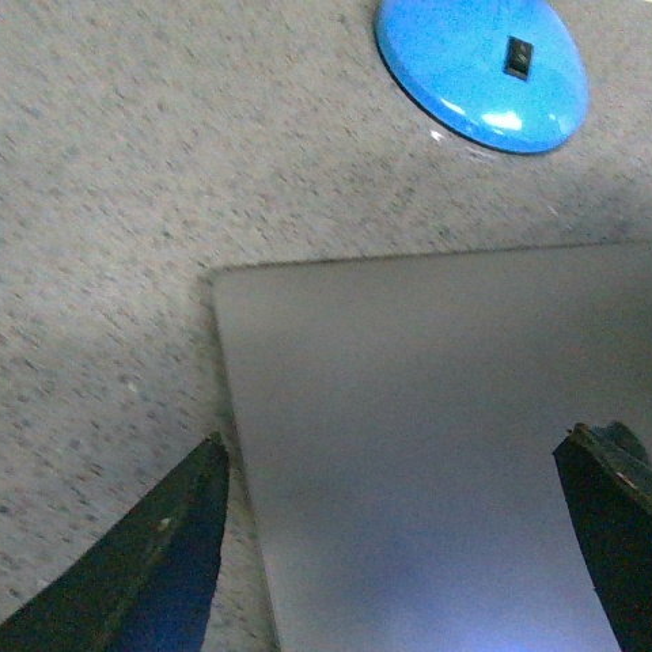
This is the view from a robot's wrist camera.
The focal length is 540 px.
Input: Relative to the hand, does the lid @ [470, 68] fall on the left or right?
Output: right
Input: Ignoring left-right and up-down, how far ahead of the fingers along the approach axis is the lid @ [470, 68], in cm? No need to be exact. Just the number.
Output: 23
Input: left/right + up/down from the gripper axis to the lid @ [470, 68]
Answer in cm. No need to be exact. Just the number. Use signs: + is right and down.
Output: [6, -5]
